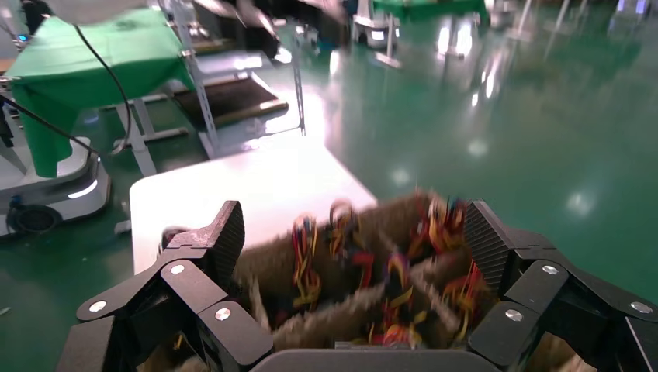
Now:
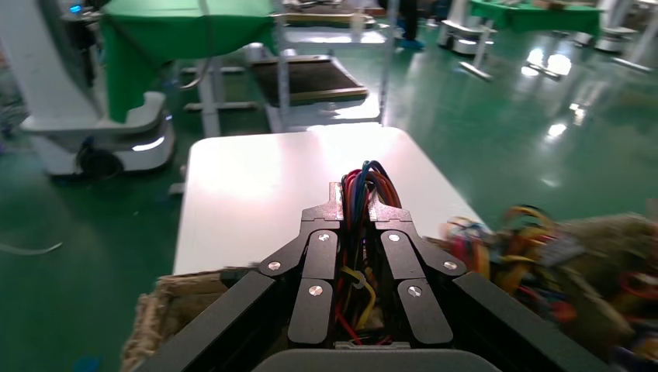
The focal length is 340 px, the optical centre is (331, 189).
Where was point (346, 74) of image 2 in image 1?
[266, 88]
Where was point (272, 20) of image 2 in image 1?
[182, 58]
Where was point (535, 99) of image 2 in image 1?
[446, 79]
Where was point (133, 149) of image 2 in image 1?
[68, 197]
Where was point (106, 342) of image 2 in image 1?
out of view
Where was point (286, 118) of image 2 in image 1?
[216, 141]
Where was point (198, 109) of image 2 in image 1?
[127, 144]
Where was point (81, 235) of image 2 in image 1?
[30, 294]
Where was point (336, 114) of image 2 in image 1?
[263, 128]
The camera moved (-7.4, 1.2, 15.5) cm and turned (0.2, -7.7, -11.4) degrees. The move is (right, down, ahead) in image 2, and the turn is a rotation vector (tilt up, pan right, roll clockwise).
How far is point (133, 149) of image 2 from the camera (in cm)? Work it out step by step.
Match in image 1: (68, 197)
Lens distortion: small
Without the rotation = (68, 197) rotated by (-0.2, 7.7, 11.4) degrees = (137, 154)
Disparity in y = 154 - 149 = 5 px, too small to triangulate
Estimated depth ≈ 173.5 cm
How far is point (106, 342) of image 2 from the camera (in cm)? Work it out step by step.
Match in image 1: out of view, so can't triangulate
Estimated depth ≈ 111.0 cm
